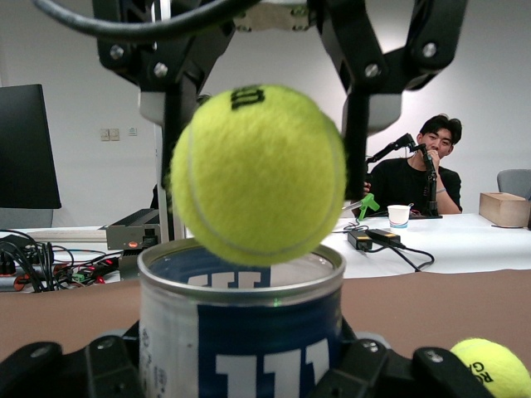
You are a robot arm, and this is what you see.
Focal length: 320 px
the tennis ball how wide
Use metres.
0.055 m
Camera-to-upright can range, in metres?
0.087 m
I want to know how far the tennis ball is from the camera. Use metres.
0.091 m
